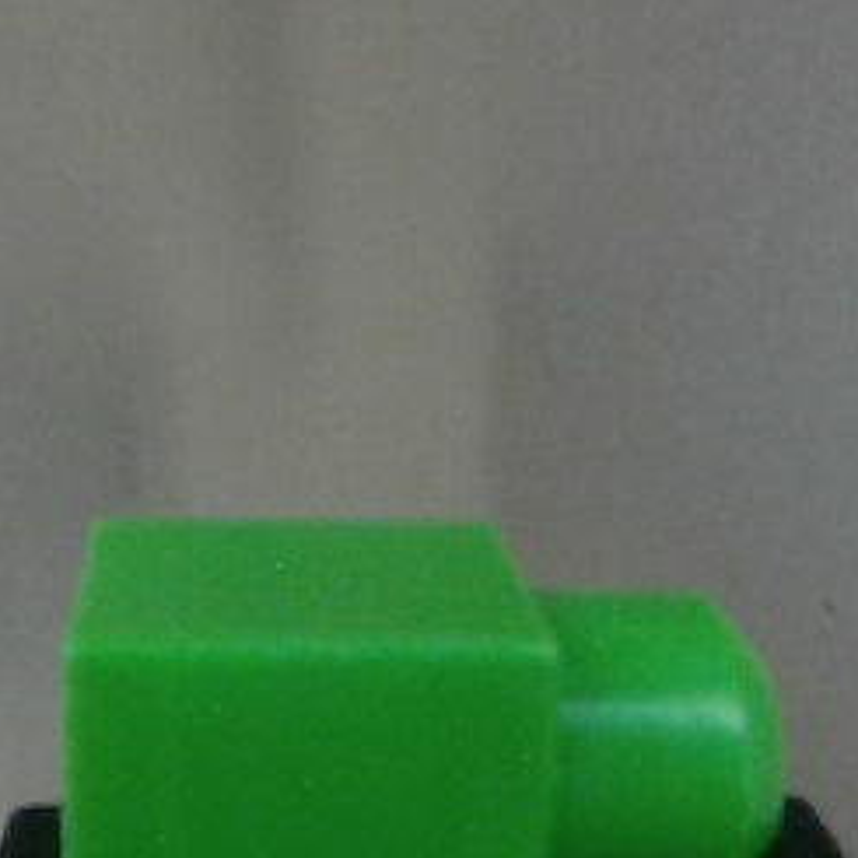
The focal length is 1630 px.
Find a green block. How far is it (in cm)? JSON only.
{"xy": [351, 751], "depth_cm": 12.7}
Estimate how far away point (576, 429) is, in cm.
22.0
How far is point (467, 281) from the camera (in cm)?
21.6
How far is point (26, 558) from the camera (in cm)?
22.3
